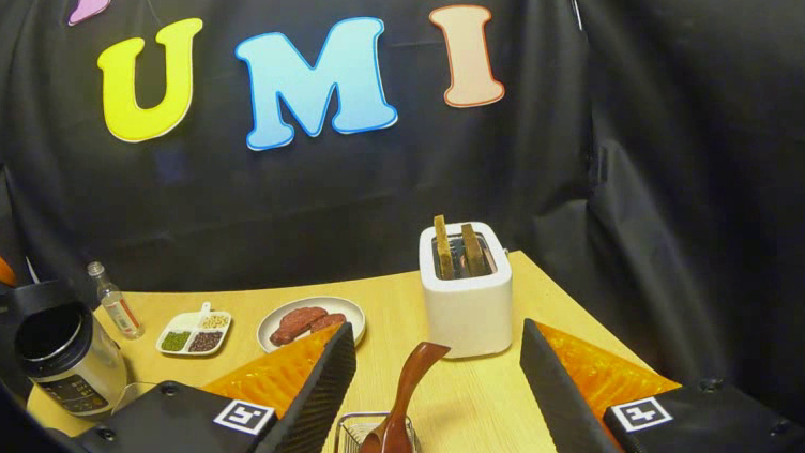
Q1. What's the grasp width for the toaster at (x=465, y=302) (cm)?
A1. 11.5 centimetres

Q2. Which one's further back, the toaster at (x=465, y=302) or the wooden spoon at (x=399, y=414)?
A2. the toaster

